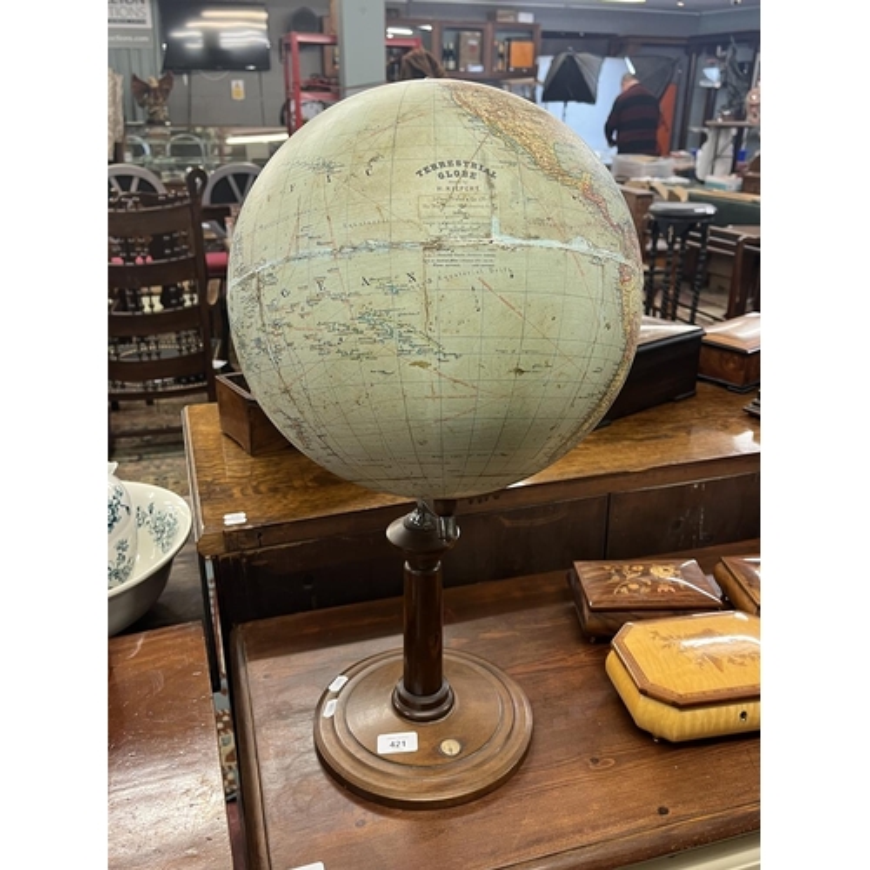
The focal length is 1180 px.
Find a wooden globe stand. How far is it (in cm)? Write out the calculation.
Position in the image: (423, 696)
Opposite edges: (420, 808), (427, 505)
Size in the image = √((427 - 420)² + (808 - 505)²) = 303 px
Physical size ≈ 29.3 cm
Distance = focal length × physical size / size in the image = 1180 × 29.3 / 303 = 114.1 cm
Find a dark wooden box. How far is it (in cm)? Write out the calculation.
Position in the image: (639, 592)
Opposite edges: (575, 597), (717, 585)
Size in the image = √((717 - 575)² + (597 - 585)²) = 143 px
Physical size ≈ 15.8 cm
Distance = focal length × physical size / size in the image = 1180 × 15.8 / 143 = 130.4 cm
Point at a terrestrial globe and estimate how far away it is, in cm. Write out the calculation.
Position in the image: (432, 371)
Opposite edges: (421, 804), (442, 79)
Size in the image = √((442 - 421)² + (804 - 79)²) = 725 px
Physical size ≈ 57.6 cm
Distance = focal length × physical size / size in the image = 1180 × 57.6 / 725 = 93.7 cm
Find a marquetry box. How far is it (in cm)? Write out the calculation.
Position in the image: (689, 674)
Opposite edges: (606, 670), (759, 677)
Size in the image = √((759 - 606)² + (677 - 670)²) = 153 px
Physical size ≈ 15.1 cm
Distance = focal length × physical size / size in the image = 1180 × 15.1 / 153 = 116.5 cm
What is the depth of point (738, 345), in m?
1.711
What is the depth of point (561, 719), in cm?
118.3
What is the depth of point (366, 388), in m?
0.930
